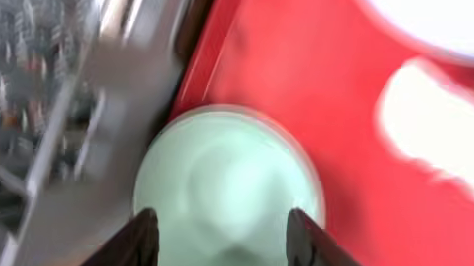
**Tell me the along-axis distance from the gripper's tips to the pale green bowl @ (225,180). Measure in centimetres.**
Roughly 12.4 cm.

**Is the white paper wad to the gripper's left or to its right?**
Right.

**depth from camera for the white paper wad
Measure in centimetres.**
Roughly 17.1 cm.

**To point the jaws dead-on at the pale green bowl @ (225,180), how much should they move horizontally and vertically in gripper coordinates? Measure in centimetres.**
Right by 0.2 cm and down by 8.1 cm.

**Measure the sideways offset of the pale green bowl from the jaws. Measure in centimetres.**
Right by 0.2 cm.

